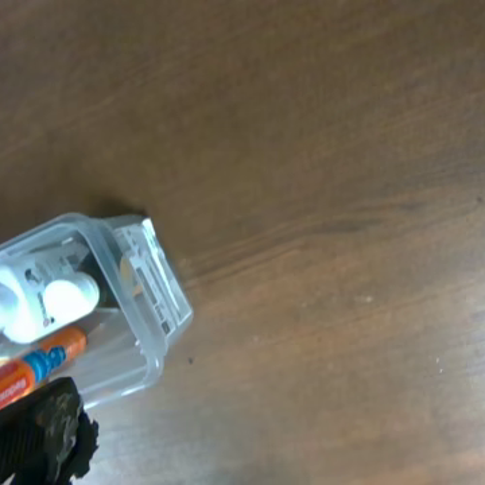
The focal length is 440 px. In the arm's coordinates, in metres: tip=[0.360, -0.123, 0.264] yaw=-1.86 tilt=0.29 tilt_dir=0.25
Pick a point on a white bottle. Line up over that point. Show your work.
White bottle: at (38, 295)
Spot straight below the gripper: (342, 224)
Gap right in the picture ≈ -0.213 m
Gap up in the picture ≈ -0.045 m
Picture right, in the arm's axes = (cos(yaw), sin(yaw)) = (cos(-1.86), sin(-1.86)) = (-0.285, -0.958)
Picture up, in the arm's axes = (-sin(yaw), cos(yaw)) = (0.958, -0.285)
Move = gap right · picture right + gap up · picture up = -0.213 · (-0.285, -0.958) + (-0.045) · (0.958, -0.285) = (0.018, 0.217) m
Target = tip + move = (0.360, -0.123) + (0.018, 0.217) = (0.378, 0.094) m
Distance to move = √(0.018² + 0.217²) = 0.218 m
Lined up already (within 0.02 m)? 0.218 ≥ 0.02, so no
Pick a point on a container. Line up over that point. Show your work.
Container: at (139, 321)
Spot straight below the gripper: (342, 224)
Gap right in the picture ≈ -0.135 m
Gap up in the picture ≈ -0.059 m
Picture right, in the arm's axes = (cos(yaw), sin(yaw)) = (cos(-1.86), sin(-1.86)) = (-0.285, -0.958)
Picture up, in the arm's axes = (-sin(yaw), cos(yaw)) = (0.958, -0.285)
Move = gap right · picture right + gap up · picture up = -0.135 · (-0.285, -0.958) + (-0.059) · (0.958, -0.285) = (-0.018, 0.146) m
Target = tip + move = (0.360, -0.123) + (-0.018, 0.146) = (0.342, 0.023) m
Distance to move = √((-0.018)² + 0.146²) = 0.147 m
Lined up already (within 0.02 m)? 0.147 ≥ 0.02, so no
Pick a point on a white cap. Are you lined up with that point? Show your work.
White cap: at (70, 295)
Spot straight below the gripper: (342, 224)
Gap right in the picture ≈ -0.171 m
Gap up in the picture ≈ -0.036 m
Picture right, in the arm's axes = (cos(yaw), sin(yaw)) = (cos(-1.86), sin(-1.86)) = (-0.285, -0.958)
Picture up, in the arm's axes = (-sin(yaw), cos(yaw)) = (0.958, -0.285)
Move = gap right · picture right + gap up · picture up = -0.171 · (-0.285, -0.958) + (-0.036) · (0.958, -0.285) = (0.014, 0.174) m
Target = tip + move = (0.360, -0.123) + (0.014, 0.174) = (0.374, 0.051) m
Distance to move = √(0.014² + 0.174²) = 0.175 m
Lined up (within 0.02 m)? 0.175 ≥ 0.02, so no
